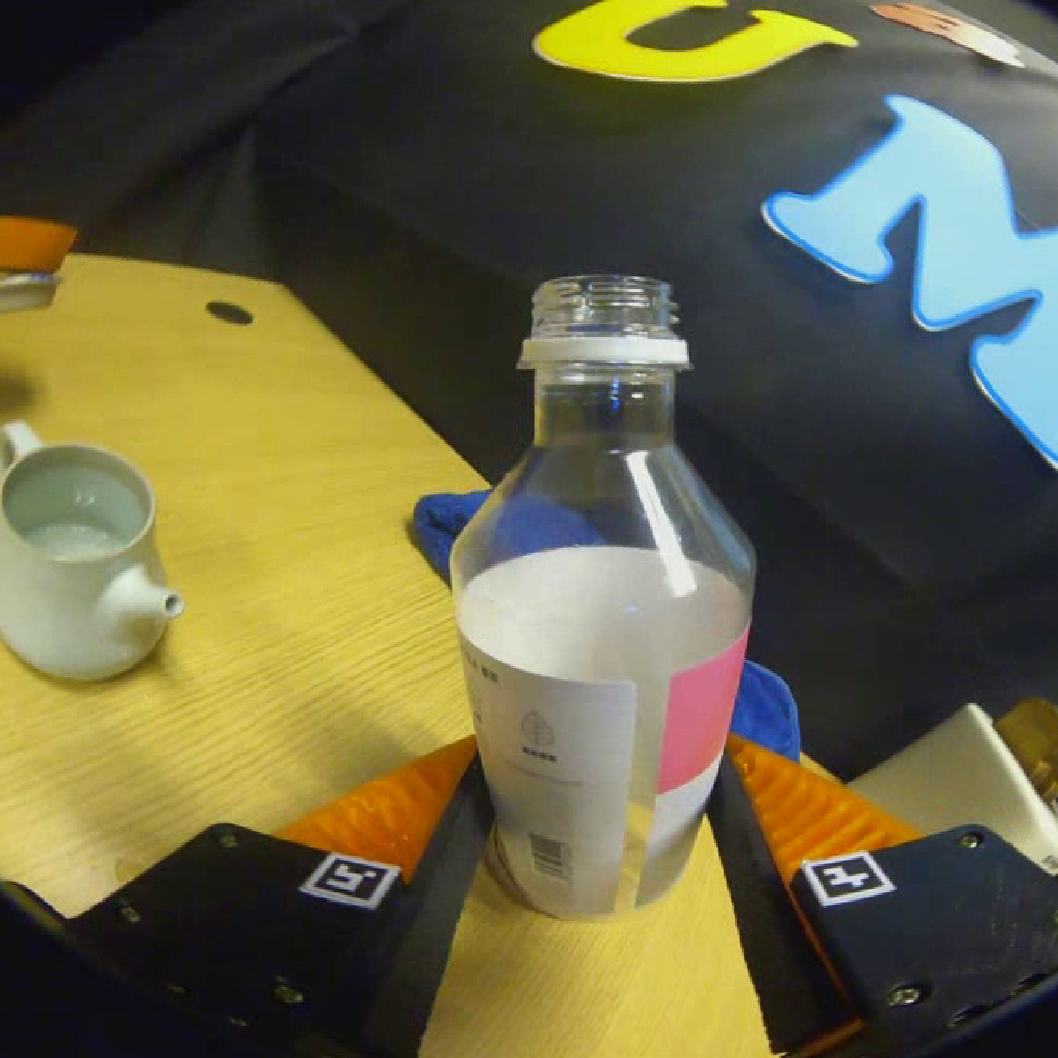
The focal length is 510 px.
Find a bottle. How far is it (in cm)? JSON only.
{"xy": [603, 563], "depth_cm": 7.8}
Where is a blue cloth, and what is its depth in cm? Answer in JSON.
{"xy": [547, 528], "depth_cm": 8.2}
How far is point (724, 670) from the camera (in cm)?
8.3
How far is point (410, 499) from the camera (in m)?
0.376
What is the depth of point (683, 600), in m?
0.077
